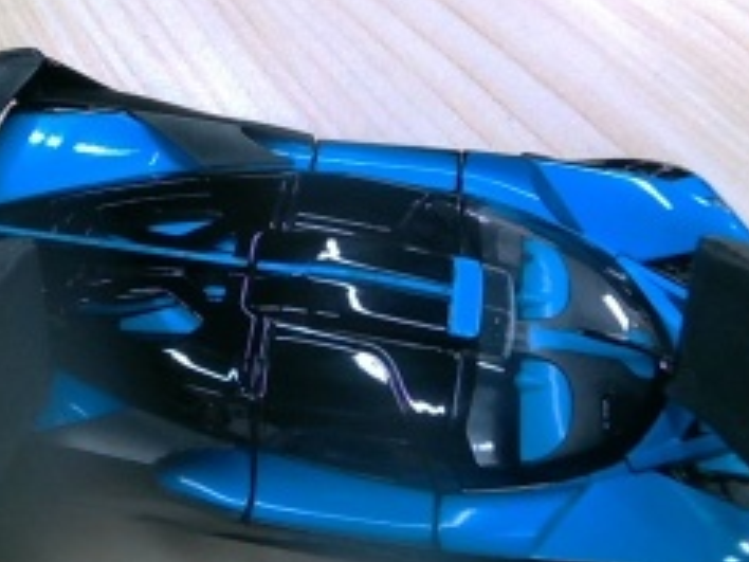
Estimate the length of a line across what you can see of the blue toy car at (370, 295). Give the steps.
Real size ≈ 6.1 cm
Endpoints: (328, 536), (397, 148)
Size in the image = √((397 - 328)² + (536 - 148)²) = 394 px
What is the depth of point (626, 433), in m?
0.094
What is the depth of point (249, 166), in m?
0.110
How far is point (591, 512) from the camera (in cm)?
8.8
